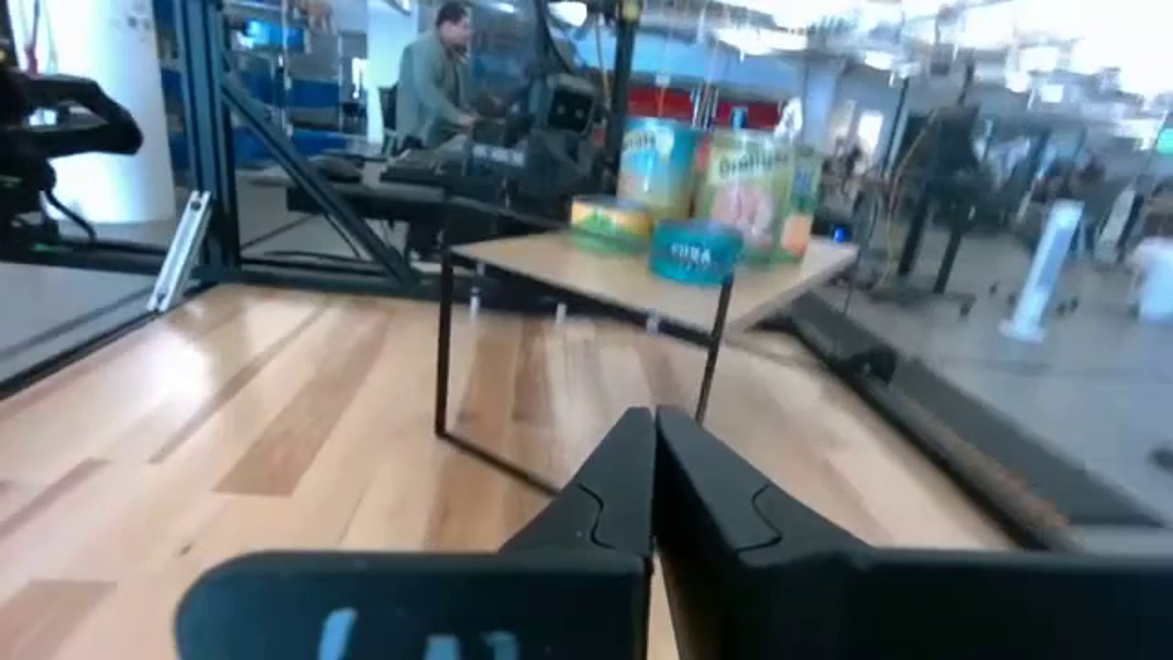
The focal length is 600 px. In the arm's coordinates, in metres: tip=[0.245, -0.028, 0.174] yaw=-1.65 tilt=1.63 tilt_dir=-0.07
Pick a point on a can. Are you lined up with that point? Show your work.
Can: pixel (657, 158)
Going straight down, the gripper lands: below the picture
Gap right in the picture ≈ 0.038 m
Gap up in the picture ≈ 0.421 m
Picture right, in the arm's axes = (cos(yaw), sin(yaw)) = (cos(-1.65), sin(-1.65)) = (-0.079, -0.997)
Picture up, in the arm's axes = (-sin(yaw), cos(yaw)) = (0.997, -0.079)
Move = gap right * picture right + gap up * picture up = 0.038 * (-0.079, -0.997) + 0.421 * (0.997, -0.079) = (0.417, -0.071) m
New position = tip + move = (0.245, -0.028) + (0.417, -0.071) = (0.662, -0.099) m
Distance to move = sqrt(0.417^2 + (-0.071)^2) = 0.423 m
Lined up (within 0.02 m)? 0.423 >= 0.02, so no
